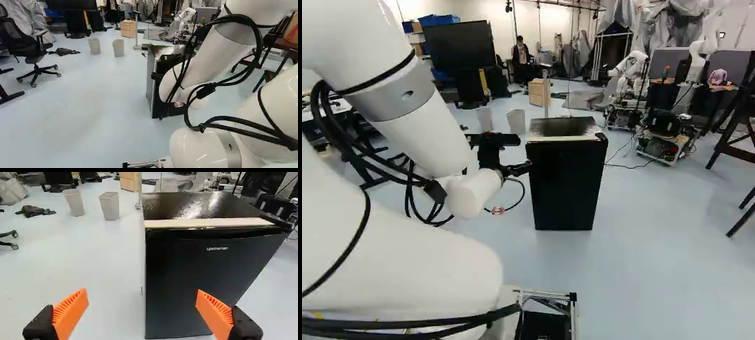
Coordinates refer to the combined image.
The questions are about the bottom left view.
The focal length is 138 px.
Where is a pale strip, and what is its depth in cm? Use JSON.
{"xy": [207, 223], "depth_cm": 44.9}
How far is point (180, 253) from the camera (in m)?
0.45
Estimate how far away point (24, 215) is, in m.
2.53
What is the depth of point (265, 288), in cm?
119.8
